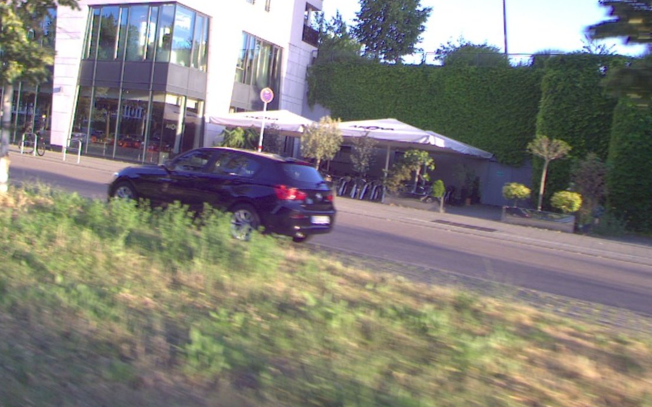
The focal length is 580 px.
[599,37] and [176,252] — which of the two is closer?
[599,37]

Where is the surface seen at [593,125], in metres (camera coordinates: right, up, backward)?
(11.27, 3.23, -25.60)

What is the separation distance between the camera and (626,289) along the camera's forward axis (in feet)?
32.9

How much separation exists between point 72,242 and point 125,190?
374 centimetres

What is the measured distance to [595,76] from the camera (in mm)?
25583

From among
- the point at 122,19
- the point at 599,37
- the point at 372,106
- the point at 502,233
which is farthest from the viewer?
the point at 372,106

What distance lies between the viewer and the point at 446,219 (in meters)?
17.6

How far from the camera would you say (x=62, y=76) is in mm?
27048

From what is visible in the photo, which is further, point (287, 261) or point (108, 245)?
point (287, 261)

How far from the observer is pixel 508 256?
39.3ft

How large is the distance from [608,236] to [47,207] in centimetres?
1734

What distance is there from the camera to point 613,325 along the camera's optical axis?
23.2ft

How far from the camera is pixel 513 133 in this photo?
1155 inches

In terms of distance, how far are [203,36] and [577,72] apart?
16555 millimetres

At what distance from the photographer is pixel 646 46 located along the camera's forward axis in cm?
449

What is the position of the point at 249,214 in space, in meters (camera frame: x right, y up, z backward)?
(-1.16, -0.15, -8.69)

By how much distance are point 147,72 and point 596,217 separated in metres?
18.4

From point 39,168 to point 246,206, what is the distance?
524 inches

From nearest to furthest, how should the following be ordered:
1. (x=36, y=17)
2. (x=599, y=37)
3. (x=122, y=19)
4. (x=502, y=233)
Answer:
(x=599, y=37), (x=36, y=17), (x=502, y=233), (x=122, y=19)

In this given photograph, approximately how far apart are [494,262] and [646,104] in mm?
6353

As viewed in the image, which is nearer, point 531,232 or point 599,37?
point 599,37

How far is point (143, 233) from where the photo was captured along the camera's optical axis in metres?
7.71

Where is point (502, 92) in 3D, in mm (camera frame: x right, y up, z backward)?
(8688, 5360, -29483)
